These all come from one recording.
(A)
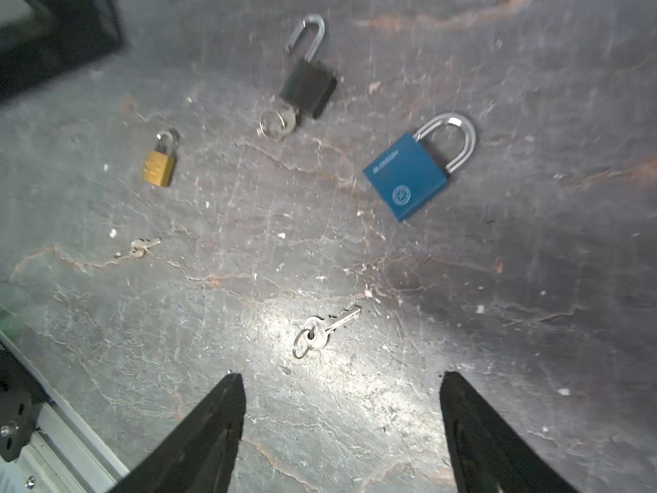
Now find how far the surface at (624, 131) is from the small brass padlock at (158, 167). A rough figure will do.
0.31m
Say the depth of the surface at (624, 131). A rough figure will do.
0.13m
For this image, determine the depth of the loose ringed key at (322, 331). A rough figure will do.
0.18m
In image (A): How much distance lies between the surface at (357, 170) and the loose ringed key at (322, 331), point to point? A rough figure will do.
0.10m
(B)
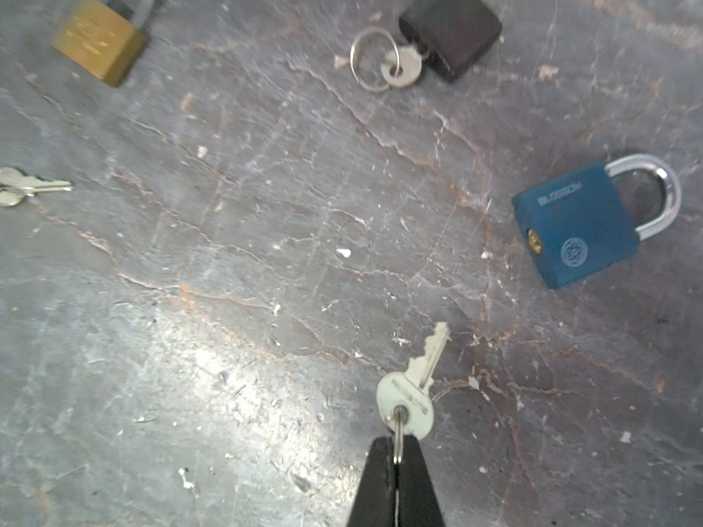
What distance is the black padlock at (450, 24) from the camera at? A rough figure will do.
0.14m
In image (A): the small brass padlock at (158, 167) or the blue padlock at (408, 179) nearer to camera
the blue padlock
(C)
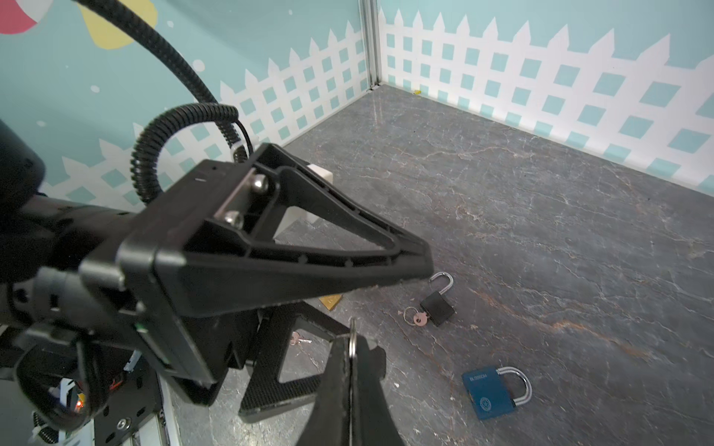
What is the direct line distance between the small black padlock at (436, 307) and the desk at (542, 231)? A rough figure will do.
0.20m
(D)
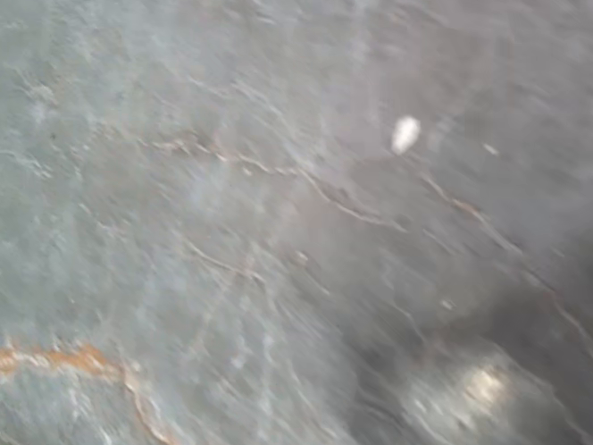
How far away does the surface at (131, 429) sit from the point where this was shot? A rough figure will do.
0.17m
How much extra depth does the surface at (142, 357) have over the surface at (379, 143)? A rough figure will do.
0.05m
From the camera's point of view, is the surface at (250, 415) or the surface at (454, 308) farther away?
the surface at (250, 415)
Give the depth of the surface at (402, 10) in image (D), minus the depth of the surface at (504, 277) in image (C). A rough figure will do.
-0.22m
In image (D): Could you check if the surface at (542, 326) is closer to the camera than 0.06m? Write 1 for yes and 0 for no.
0
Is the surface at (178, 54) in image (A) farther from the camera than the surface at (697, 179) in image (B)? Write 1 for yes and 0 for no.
1
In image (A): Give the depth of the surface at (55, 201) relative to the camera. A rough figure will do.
0.29m
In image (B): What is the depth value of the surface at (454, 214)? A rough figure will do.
0.14m
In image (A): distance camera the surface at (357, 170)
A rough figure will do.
0.18m
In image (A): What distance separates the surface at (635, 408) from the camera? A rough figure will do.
0.13m
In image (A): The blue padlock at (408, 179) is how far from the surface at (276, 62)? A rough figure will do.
0.14m
